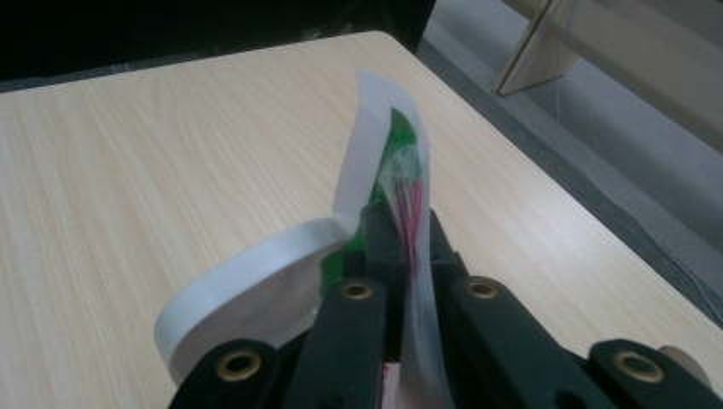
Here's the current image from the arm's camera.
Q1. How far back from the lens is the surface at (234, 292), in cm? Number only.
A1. 10.2

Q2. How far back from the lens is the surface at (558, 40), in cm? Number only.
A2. 146.9

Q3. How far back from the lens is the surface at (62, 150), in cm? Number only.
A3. 32.7

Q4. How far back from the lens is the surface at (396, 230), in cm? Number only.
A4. 9.1

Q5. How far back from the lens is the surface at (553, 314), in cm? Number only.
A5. 32.9

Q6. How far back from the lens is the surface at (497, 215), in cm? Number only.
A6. 38.8

